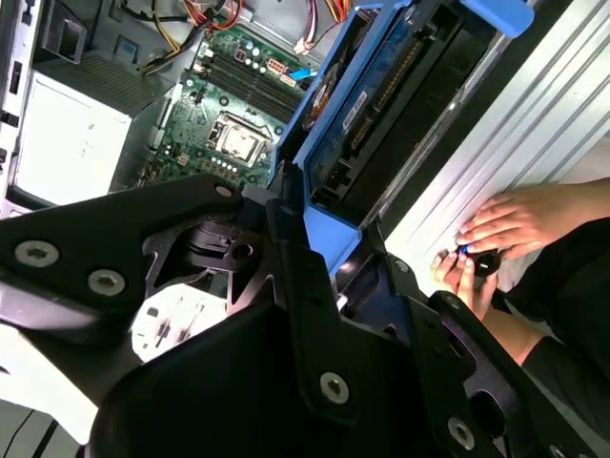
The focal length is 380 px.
### From this vantage point, how far off is the disk near (355, 100) (metres)?
0.139 meters

### From this vantage point, how far off is pixel (221, 437) (metres)?
0.056 meters

### From this vantage point, how far off is pixel (407, 283) (metres)?
0.119 meters

### From this vantage point, how far off is pixel (359, 398) (metres)?
0.067 meters

### From this vantage point, how far off is pixel (529, 69) (metres)?
0.461 meters

### From this vantage point, how far off is pixel (519, 195) (metres)?
0.529 meters

### what depth is pixel (201, 324) at
Use metres.
0.646 meters

### Length of the straight line joining pixel (201, 324) and the disk near (355, 100) (metres)?
0.584 meters

